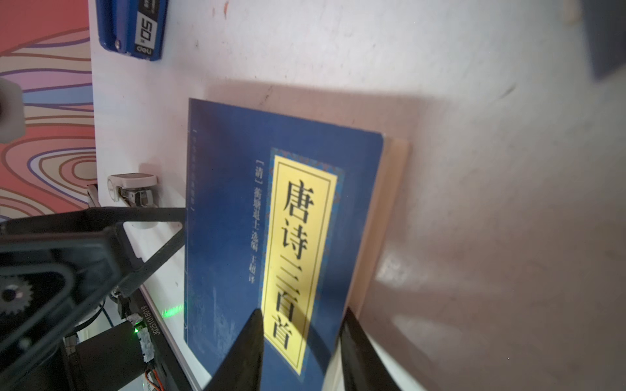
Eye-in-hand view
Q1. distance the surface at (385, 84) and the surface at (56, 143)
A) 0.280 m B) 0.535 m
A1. B

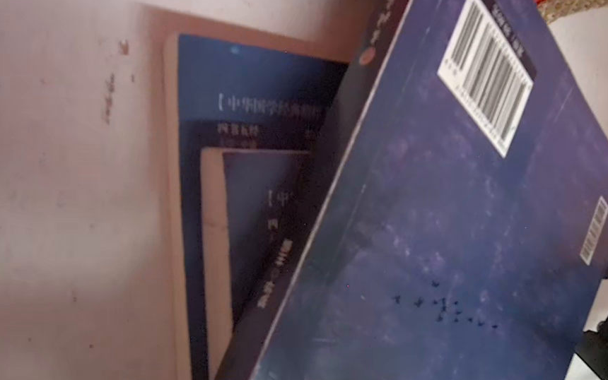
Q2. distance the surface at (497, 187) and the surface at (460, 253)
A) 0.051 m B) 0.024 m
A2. B

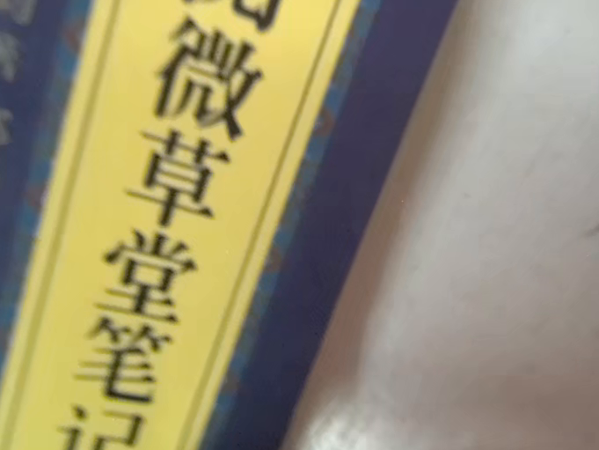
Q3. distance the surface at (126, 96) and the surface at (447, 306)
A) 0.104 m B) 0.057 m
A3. B

